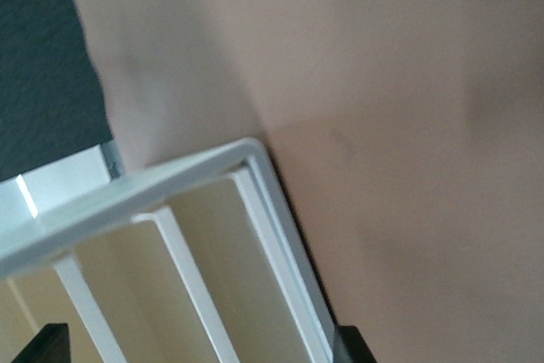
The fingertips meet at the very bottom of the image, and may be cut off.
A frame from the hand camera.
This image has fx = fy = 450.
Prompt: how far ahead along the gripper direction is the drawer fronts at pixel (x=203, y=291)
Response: approximately 5.5 in

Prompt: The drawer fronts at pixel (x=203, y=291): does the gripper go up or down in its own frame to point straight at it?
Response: down

